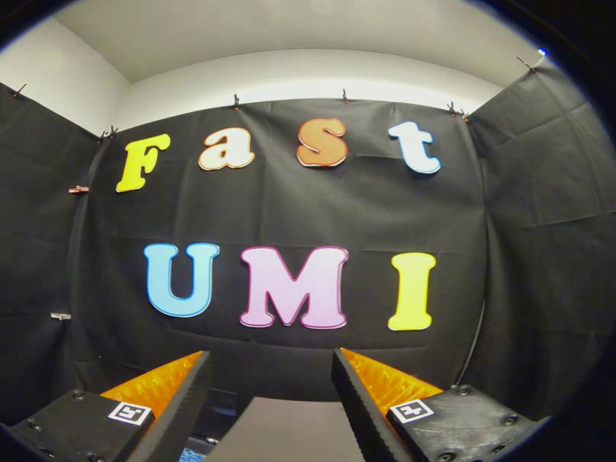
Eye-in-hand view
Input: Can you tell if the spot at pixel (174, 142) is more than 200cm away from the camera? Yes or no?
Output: no
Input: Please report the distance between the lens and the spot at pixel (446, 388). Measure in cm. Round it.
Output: around 64cm
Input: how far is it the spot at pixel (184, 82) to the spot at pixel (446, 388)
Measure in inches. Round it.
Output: around 94in
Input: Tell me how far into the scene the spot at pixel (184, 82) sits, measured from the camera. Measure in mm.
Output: around 1281mm
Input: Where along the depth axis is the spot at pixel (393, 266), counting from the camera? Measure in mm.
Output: around 785mm
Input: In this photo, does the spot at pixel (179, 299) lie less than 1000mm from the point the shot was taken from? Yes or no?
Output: yes
